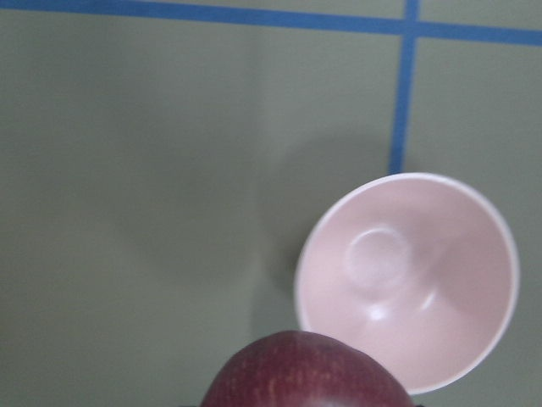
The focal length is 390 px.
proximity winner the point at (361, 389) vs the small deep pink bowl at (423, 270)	The point at (361, 389).
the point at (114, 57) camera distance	24.9 cm.
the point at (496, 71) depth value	25.6 cm.
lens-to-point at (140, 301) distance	26.3 cm.
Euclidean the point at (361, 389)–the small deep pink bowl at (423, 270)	14.2 cm.
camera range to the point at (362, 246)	25.7 cm.
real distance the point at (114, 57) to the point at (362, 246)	19.9 cm.
